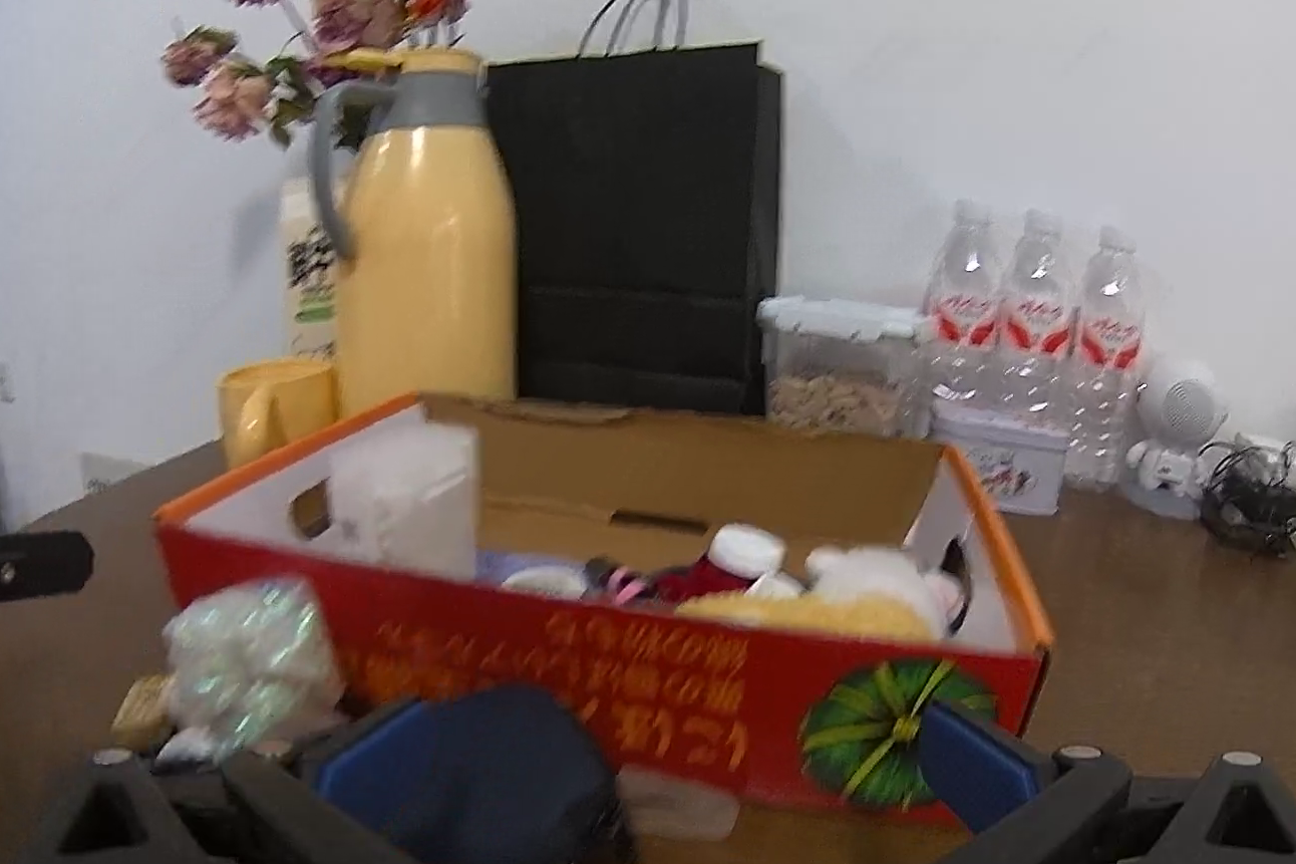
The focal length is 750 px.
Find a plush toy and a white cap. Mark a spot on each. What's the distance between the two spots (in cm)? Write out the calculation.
Plush toy: pixel (870, 589), depth ≈ 26.3 cm
White cap: pixel (747, 553), depth ≈ 30.7 cm
Gap in the image plane ≈ 4.2 cm
Depth gap = 30.7 - 26.3 = 4.4 cm
Distance = sqrt(gap in the image plane^2 + depth gap^2) = sqrt(4.2^2 + 4.4^2) = 6.1 cm
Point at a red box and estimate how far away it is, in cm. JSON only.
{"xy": [686, 697], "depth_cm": 22.0}
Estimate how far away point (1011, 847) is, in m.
0.067
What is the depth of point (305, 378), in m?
0.487
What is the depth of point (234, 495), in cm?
29.2
